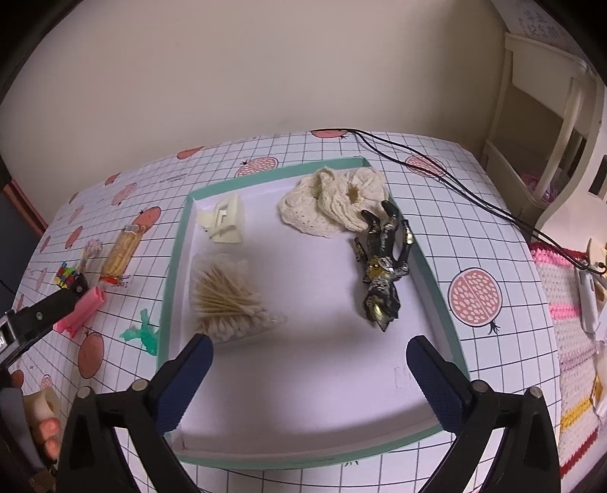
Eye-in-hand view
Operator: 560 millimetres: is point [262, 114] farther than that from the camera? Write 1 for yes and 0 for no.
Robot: 0
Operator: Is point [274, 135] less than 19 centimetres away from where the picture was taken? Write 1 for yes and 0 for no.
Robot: 0
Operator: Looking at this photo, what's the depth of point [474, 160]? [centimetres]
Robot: 30.6 centimetres
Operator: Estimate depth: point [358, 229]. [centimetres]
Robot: 21.4 centimetres
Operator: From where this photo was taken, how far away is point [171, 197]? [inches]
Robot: 12.7 inches
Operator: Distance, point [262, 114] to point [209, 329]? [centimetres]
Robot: 40.7 centimetres
